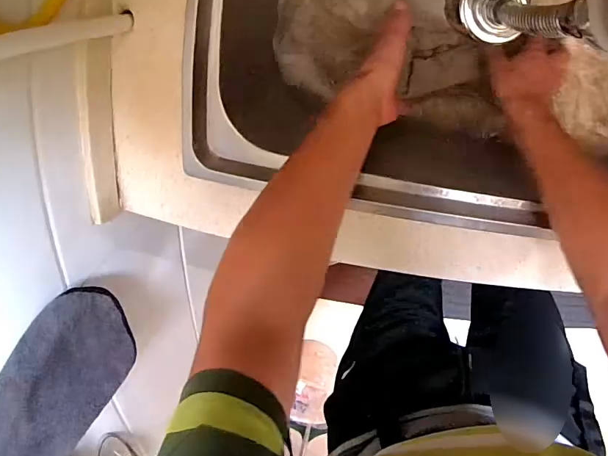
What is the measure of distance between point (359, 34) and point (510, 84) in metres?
0.236

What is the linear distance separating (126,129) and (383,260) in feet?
1.134

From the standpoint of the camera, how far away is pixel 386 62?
16.89 inches

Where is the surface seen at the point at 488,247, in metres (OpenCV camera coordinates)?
(0.201, 0.025, 0.468)

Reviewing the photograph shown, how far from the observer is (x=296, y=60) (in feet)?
1.946

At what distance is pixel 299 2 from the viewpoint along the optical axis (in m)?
0.552

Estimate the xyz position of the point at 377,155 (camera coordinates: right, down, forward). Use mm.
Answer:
(96, -95, 573)

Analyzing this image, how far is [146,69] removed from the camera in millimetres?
465

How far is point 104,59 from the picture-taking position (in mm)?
469

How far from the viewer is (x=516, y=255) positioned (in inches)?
18.06

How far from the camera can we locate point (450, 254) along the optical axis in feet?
1.598

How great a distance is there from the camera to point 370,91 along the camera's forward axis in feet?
1.408

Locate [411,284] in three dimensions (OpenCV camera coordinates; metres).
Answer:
(0.170, 0.093, 0.712)

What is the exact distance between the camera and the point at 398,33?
42.3 cm
